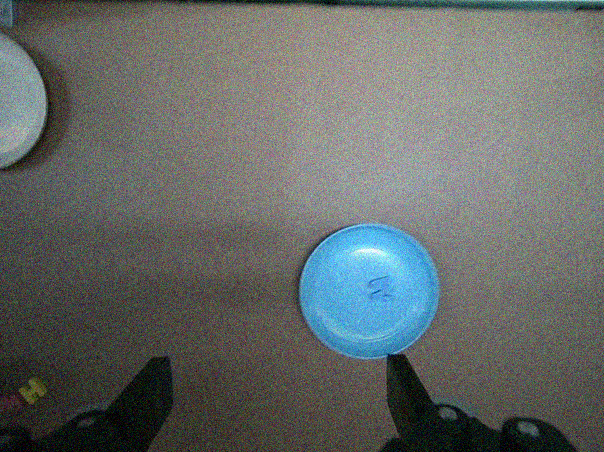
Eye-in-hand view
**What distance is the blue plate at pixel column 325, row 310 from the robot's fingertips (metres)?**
0.385 m.

